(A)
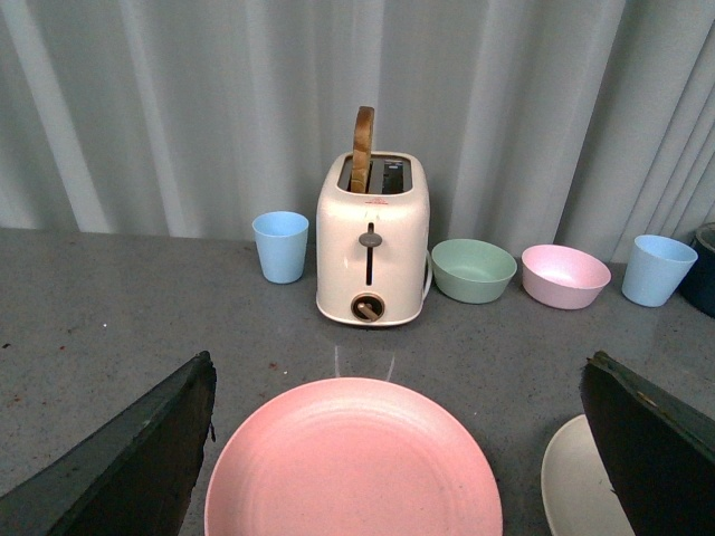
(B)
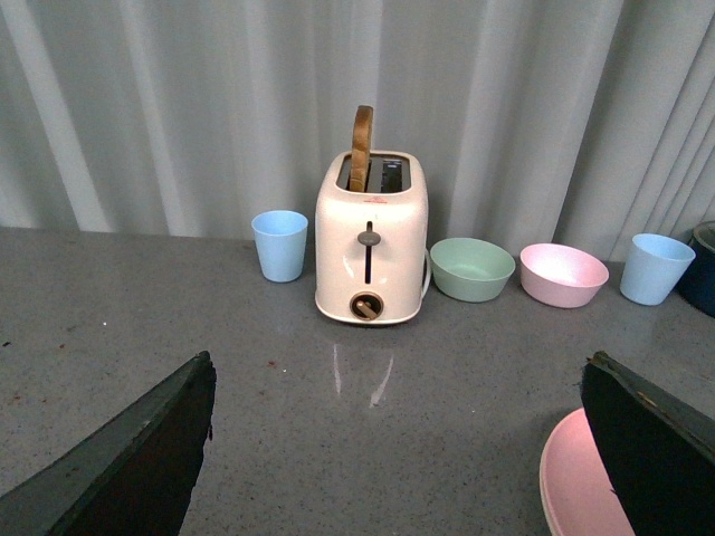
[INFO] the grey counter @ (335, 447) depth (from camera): 410 mm
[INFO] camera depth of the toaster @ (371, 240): 454 mm
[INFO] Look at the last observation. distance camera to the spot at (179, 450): 82 mm
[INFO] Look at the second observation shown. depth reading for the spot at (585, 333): 570 mm
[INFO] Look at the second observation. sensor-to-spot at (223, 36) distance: 593 mm
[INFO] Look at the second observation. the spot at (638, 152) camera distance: 619 mm
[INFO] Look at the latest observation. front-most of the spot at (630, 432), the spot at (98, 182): the spot at (630, 432)
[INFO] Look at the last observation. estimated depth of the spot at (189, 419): 85 mm
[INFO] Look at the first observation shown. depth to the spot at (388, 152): 654 mm
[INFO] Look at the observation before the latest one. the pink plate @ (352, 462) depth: 401 mm
